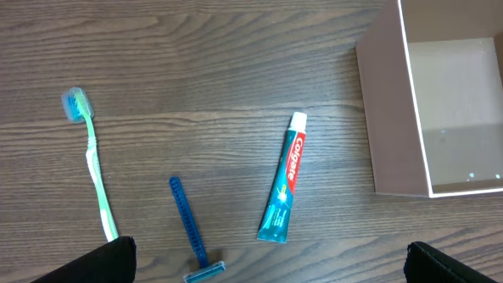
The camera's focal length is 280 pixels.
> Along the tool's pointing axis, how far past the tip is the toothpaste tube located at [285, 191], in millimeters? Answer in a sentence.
Along the gripper's pointing direction, the toothpaste tube located at [285, 191] lies ahead of the fingertips by 181mm.
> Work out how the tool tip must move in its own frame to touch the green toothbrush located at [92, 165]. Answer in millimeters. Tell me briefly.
Move 198mm to the left, 73mm down and 193mm forward.
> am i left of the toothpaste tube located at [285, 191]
Yes.
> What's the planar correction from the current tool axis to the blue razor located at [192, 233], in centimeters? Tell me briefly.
It's 8.6cm to the left and 13.6cm down.
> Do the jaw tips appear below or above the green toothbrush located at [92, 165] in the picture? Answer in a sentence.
The jaw tips appear below the green toothbrush located at [92, 165] in the picture.
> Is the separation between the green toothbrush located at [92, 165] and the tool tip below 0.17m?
No.
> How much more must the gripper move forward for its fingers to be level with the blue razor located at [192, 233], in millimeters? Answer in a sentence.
The blue razor located at [192, 233] lies ahead of the gripper tips, along the gripper axis, by 158mm.
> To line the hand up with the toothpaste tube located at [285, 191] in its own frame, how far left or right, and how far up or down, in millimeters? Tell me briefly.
Move 15mm to the right and 97mm down.
